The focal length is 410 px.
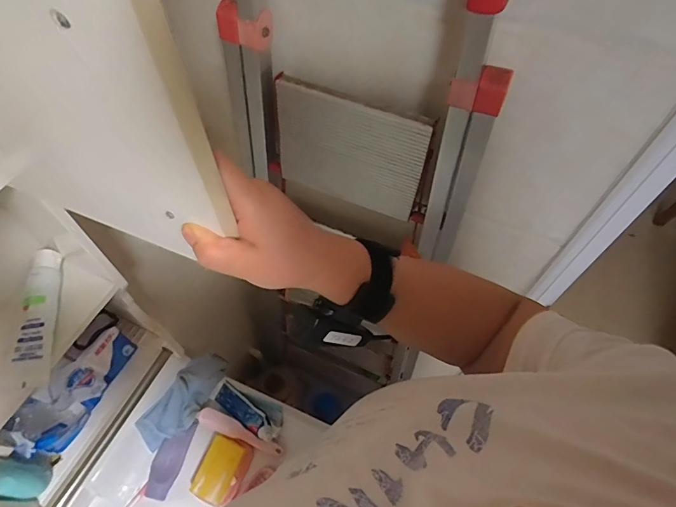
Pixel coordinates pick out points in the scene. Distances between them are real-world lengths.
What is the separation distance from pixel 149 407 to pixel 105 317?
0.382m

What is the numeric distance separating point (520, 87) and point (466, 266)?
317 mm

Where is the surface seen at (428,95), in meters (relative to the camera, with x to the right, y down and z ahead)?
(0.115, -0.201, 0.524)

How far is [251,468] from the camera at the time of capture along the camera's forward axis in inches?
34.20

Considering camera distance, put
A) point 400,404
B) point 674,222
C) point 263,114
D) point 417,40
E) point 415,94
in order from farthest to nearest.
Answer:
point 674,222 > point 263,114 > point 415,94 > point 417,40 > point 400,404

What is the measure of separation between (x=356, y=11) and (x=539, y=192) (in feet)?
1.146

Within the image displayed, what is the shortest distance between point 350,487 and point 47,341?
1.405ft

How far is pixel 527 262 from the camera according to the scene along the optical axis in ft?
2.251

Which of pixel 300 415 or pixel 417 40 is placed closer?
pixel 417 40

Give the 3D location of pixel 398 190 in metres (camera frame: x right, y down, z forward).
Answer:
(0.090, -0.094, 0.613)

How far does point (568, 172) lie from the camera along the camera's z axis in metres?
0.557

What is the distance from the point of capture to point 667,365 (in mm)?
250

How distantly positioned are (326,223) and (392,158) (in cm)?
25.0

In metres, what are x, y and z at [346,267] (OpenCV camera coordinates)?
(0.007, 0.011, 0.317)

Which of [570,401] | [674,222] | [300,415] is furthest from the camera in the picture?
[674,222]

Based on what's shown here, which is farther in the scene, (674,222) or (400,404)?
(674,222)

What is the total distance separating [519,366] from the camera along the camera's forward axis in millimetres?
349

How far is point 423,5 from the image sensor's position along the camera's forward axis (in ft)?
1.427

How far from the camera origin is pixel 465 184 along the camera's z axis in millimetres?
559

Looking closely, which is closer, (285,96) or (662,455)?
(662,455)

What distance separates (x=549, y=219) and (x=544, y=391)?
1.418ft

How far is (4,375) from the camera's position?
47.2 cm

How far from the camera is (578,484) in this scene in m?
0.199
